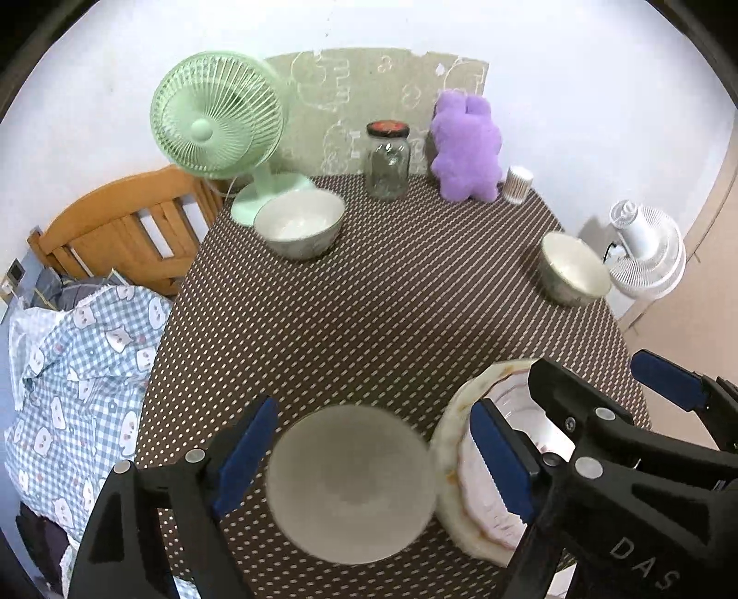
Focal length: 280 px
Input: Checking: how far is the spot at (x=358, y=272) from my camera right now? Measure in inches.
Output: 15.0 inches
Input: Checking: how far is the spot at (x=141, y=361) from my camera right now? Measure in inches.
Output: 20.2 inches
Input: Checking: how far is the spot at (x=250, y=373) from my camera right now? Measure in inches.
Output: 11.6 inches
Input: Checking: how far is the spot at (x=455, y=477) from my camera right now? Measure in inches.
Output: 7.8 inches
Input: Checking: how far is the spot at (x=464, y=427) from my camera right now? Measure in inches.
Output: 8.6 inches
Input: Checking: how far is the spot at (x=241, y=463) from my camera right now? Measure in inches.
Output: 3.0 inches
